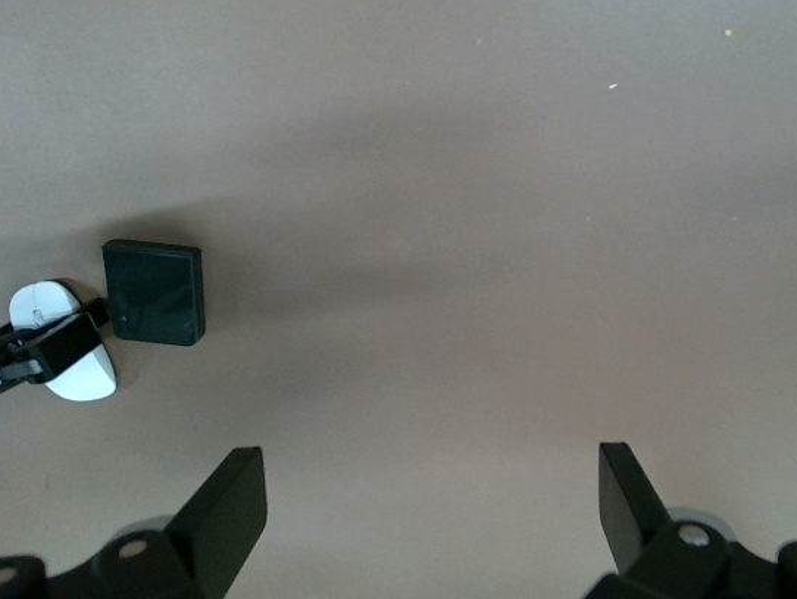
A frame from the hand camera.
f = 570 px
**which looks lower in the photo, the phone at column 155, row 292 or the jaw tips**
The jaw tips.

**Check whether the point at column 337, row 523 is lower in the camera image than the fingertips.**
Yes.

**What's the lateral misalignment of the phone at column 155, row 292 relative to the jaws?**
Left by 9.4in.

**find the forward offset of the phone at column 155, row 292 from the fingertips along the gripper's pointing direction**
11.5in.

